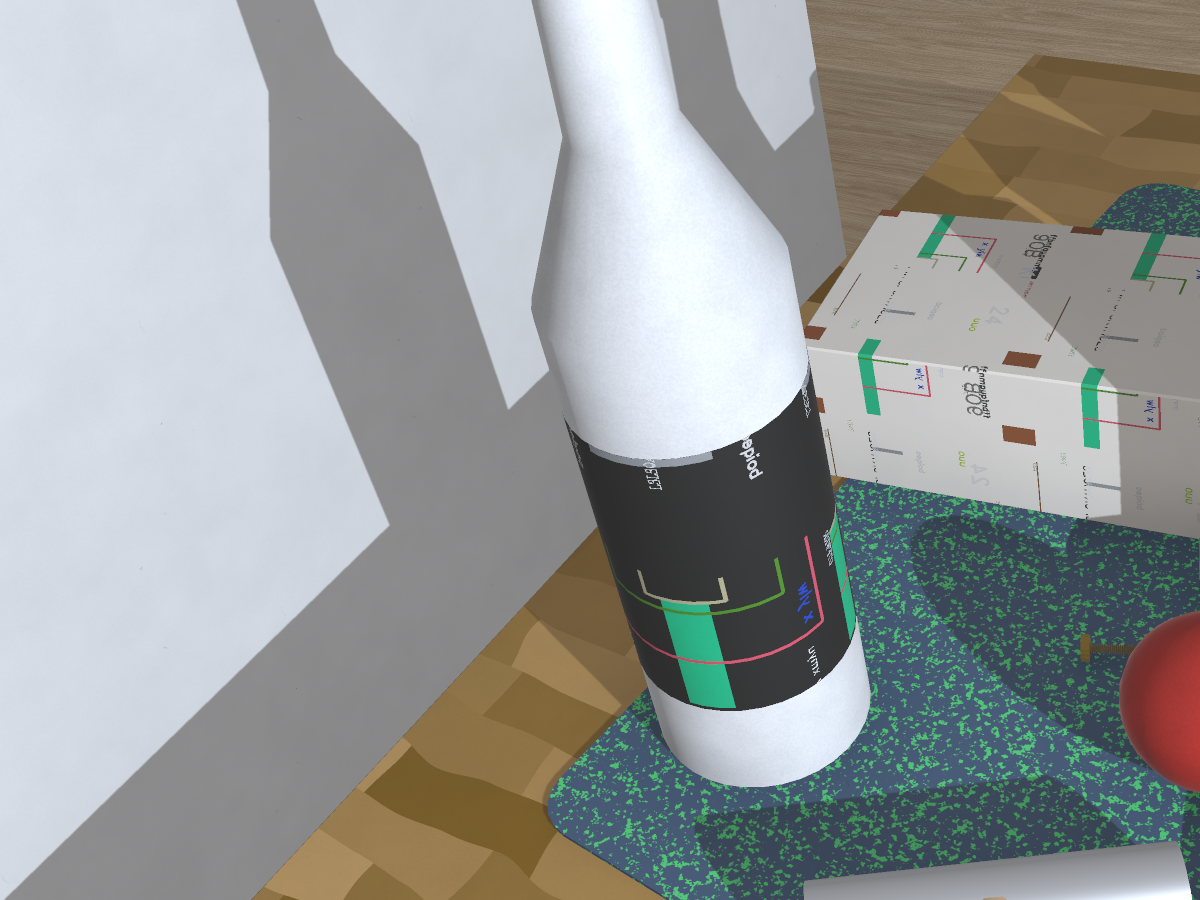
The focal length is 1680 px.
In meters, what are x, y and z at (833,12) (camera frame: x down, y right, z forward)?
(-0.765, 0.408, 2.932)

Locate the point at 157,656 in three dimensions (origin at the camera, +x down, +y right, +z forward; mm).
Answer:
(89, -191, 726)

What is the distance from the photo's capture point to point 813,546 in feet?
1.699

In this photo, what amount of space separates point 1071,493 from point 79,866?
44.2cm

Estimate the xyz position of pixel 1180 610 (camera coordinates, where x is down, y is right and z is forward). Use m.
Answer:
(0.056, 0.203, 0.588)

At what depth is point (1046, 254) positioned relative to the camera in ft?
2.135

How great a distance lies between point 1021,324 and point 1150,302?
4.7cm

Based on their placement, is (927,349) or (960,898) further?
(927,349)

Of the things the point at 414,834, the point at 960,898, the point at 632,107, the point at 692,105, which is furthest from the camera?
the point at 692,105

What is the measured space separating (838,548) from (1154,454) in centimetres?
13.6

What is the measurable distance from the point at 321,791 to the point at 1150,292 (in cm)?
46.2

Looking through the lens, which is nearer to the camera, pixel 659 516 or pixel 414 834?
pixel 659 516

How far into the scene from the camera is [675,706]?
560 millimetres

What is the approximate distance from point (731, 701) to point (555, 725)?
95 mm

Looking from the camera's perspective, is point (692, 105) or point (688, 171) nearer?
point (688, 171)

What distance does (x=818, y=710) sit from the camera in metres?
0.555

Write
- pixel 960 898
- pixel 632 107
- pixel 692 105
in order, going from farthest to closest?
pixel 692 105
pixel 960 898
pixel 632 107

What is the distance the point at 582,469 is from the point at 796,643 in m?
0.090

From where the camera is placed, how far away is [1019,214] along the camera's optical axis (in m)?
0.794

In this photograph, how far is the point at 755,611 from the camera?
51.8cm

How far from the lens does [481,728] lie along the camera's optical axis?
24.52 inches

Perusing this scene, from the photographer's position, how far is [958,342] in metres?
0.622

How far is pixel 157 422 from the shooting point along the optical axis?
2.275ft
